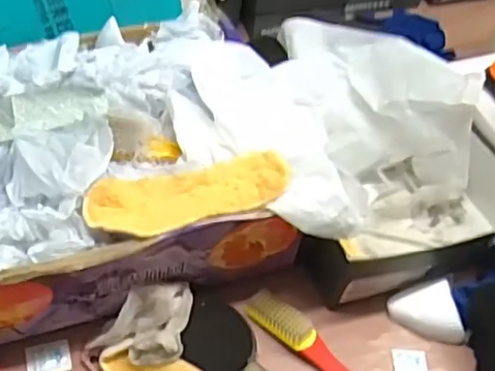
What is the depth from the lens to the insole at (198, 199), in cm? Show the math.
Edge pixels: (82, 215), (289, 178)
Real size across the line of sight ~ 20.6 cm
Size in pixels = sqrt((289 - 82)**2 + (215 - 178)**2) = 210 px
Focal length ~ 650 px
Distance = focal length * real size / size in pixels = 650 * 20.6 / 210 = 63.8 cm
